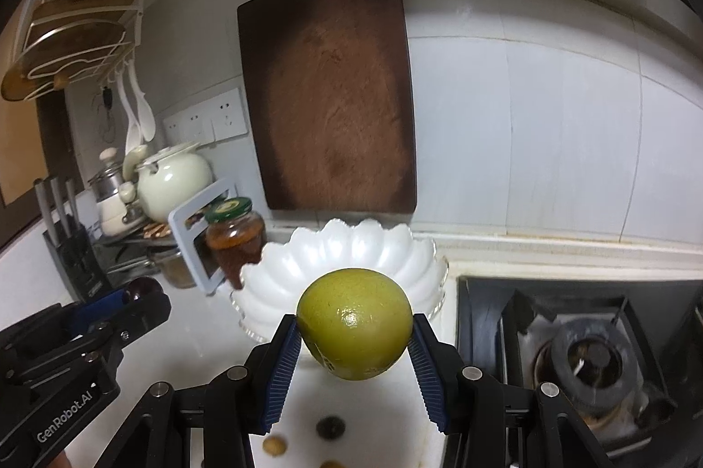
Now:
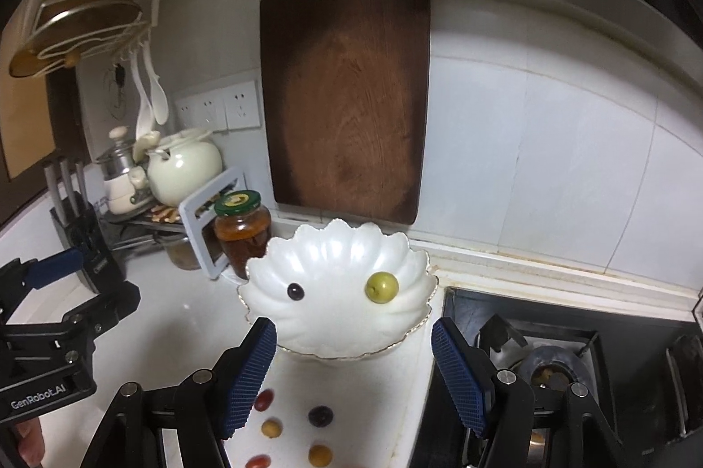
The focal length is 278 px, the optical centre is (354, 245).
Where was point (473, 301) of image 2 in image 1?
[488, 286]
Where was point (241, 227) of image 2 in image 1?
[233, 233]
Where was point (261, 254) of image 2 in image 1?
[256, 261]
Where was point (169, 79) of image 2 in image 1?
[156, 99]
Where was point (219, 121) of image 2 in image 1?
[206, 134]
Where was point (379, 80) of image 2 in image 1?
[360, 66]
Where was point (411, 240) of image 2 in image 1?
[415, 232]
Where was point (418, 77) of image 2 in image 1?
[398, 57]
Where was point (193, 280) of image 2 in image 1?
[189, 299]
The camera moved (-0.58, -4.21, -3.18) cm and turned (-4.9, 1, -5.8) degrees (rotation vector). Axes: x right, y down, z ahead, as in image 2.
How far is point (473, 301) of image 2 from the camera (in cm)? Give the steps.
Match in image 1: (488, 286)
Lens distortion: too large to triangulate
Depth ≈ 41.7 cm
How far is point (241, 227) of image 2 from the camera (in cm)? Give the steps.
Match in image 1: (233, 233)
Lens distortion: too large to triangulate
Depth ≈ 41.9 cm
